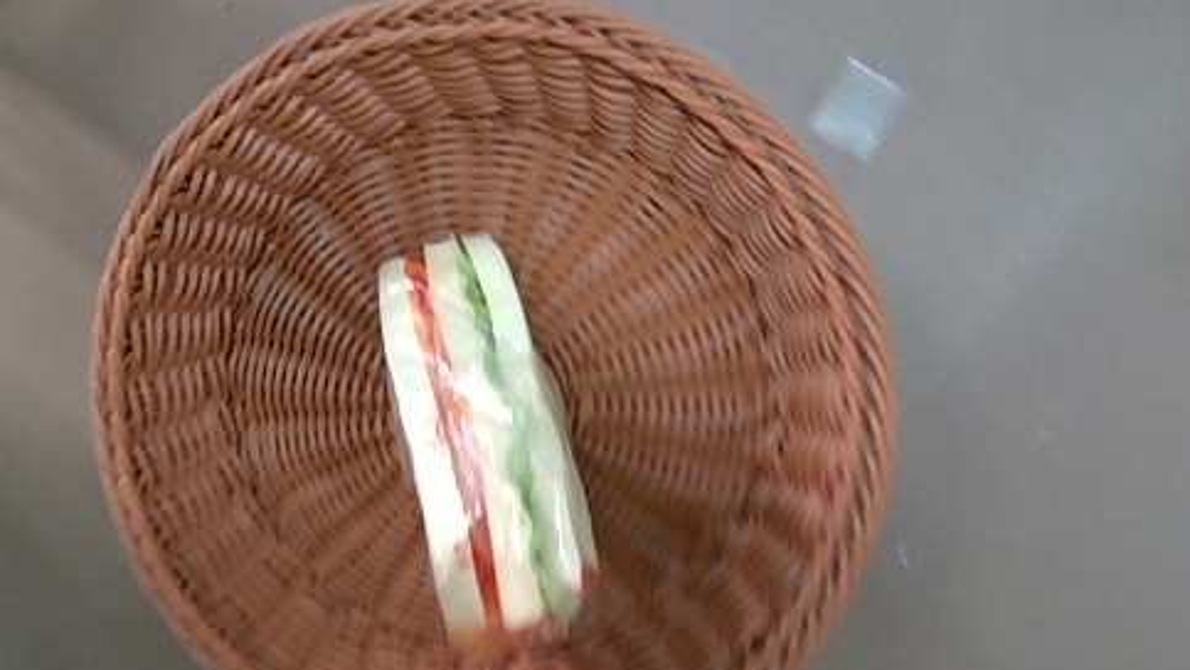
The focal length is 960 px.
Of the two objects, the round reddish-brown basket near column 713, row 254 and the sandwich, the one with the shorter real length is the sandwich.
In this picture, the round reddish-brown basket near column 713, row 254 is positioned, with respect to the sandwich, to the right.
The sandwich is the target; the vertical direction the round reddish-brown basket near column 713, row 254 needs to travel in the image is down.
